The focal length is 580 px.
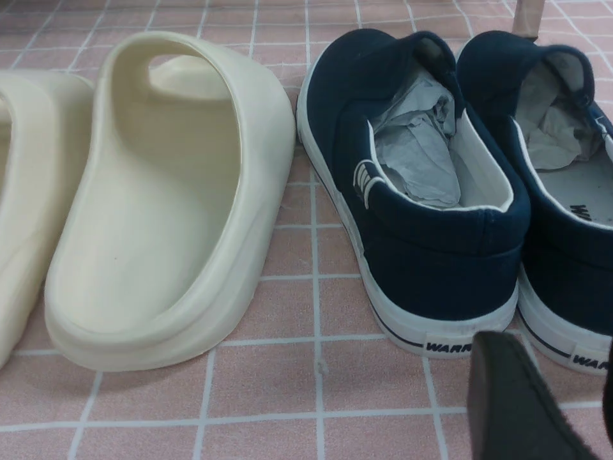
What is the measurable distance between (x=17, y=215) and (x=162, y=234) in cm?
6.7

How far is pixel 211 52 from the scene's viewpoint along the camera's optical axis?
31.9 cm

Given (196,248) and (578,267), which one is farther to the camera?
(196,248)

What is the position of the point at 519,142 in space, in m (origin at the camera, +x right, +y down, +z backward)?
(0.100, -0.041, -0.270)

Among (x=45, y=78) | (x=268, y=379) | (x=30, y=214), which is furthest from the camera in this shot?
(x=45, y=78)

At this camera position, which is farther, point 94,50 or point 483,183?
point 94,50

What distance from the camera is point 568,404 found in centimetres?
24.4

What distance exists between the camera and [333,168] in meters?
0.315

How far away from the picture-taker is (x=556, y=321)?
0.805 feet

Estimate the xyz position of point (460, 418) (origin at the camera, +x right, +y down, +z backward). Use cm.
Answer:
(6.5, 7.9, -24.1)

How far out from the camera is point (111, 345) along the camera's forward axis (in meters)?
0.245

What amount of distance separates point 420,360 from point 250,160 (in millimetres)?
133

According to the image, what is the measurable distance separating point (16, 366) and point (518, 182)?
0.782ft

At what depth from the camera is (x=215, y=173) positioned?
34.4 centimetres

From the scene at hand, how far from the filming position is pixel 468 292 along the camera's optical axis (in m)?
0.233

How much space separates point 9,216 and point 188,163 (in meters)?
0.105

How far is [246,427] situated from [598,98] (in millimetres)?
353

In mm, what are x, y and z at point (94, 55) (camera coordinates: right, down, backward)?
(-181, -149, -508)

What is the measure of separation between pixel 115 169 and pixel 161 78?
0.112 metres

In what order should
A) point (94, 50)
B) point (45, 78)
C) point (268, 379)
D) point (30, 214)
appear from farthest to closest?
point (94, 50) > point (45, 78) > point (30, 214) > point (268, 379)

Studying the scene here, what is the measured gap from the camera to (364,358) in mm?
266

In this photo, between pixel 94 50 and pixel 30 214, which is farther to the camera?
pixel 94 50

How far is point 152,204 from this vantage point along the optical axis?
1.059 feet
